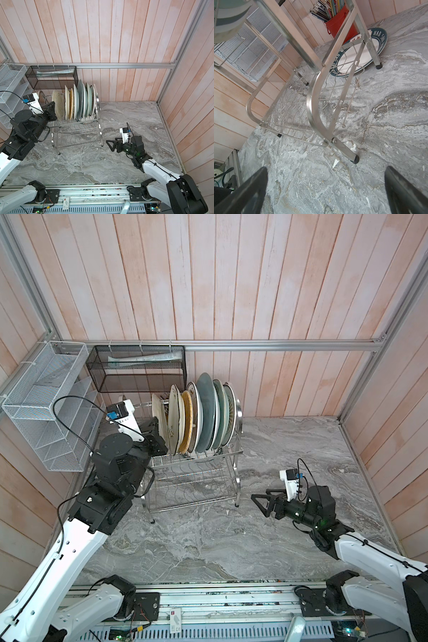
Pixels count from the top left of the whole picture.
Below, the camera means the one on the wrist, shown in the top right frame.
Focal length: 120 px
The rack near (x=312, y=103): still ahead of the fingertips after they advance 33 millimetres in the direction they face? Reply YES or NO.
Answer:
YES.
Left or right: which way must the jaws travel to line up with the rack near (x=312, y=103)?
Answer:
Left.
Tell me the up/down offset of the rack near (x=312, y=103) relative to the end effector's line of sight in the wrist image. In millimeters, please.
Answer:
Up 20 millimetres.
